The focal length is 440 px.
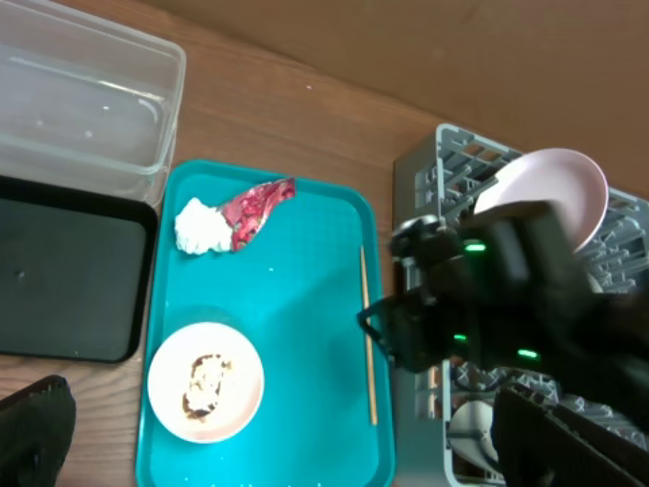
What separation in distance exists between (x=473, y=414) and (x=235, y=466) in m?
0.28

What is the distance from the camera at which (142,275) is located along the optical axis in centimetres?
49.3

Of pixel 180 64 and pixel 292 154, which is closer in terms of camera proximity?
pixel 180 64

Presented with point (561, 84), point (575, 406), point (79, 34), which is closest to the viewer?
point (79, 34)

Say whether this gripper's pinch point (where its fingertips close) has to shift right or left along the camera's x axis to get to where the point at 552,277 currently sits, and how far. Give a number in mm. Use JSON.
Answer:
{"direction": "right", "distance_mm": 158}

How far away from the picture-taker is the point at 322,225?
0.63 metres

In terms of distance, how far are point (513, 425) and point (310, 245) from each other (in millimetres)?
525

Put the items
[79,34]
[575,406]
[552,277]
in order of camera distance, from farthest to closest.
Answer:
1. [575,406]
2. [79,34]
3. [552,277]

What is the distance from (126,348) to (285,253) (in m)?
0.23

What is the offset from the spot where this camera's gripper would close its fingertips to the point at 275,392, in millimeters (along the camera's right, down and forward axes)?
(-50, 144, 424)

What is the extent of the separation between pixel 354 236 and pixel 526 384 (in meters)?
0.33

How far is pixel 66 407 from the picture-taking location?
0.293ft

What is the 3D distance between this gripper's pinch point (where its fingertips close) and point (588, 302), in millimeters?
284

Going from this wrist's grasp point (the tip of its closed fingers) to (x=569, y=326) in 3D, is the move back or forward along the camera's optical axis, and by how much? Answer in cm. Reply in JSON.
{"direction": "forward", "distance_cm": 20.5}

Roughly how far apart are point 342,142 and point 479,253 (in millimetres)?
431

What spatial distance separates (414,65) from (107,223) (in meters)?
0.54

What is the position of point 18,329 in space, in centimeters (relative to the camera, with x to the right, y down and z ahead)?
(-31.6, 8.9, 42.3)

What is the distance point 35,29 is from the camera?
1.590ft

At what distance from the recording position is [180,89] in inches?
19.53

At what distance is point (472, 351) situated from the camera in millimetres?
359

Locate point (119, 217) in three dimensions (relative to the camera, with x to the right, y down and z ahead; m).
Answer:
(-0.244, -0.032, 0.504)

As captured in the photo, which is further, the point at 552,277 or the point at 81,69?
the point at 81,69

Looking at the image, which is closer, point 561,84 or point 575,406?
point 575,406

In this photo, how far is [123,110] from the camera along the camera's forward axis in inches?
22.04

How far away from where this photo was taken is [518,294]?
31.3 centimetres

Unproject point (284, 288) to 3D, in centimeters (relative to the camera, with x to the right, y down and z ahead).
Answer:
(-5.3, 5.9, 57.3)

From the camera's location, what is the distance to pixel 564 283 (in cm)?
30.1
